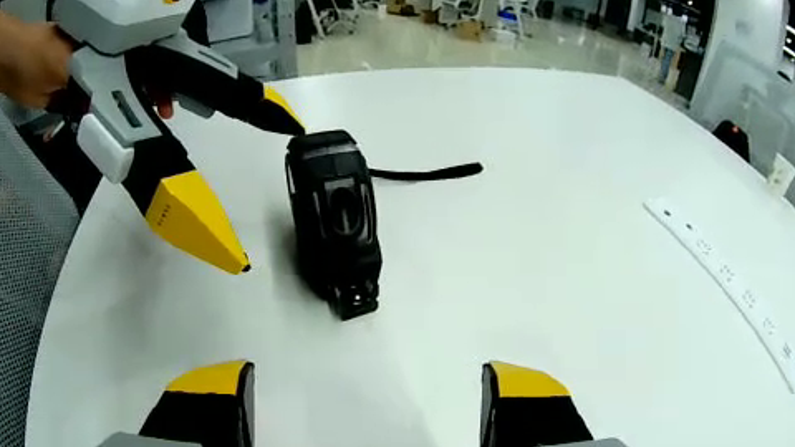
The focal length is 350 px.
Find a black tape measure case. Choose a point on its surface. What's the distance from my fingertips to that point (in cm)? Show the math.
Where the fingertips would meet: pixel (379, 354), depth ≈ 12.5 cm
Black tape measure case: pixel (328, 181), depth ≈ 19.4 cm
Ahead = object depth - fingertip depth = 19.4 - 12.5 = 6.9 cm
Right of the fingertips ≈ -2.7 cm
Down from the fingertips ≈ -6.9 cm
Straight-line distance = √(ahead² + right² + down²) = √(6.9² + (-2.7)² + (-6.9)²) = 10.1 cm
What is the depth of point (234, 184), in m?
0.320
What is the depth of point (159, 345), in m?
0.181
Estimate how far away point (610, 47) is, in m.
4.112
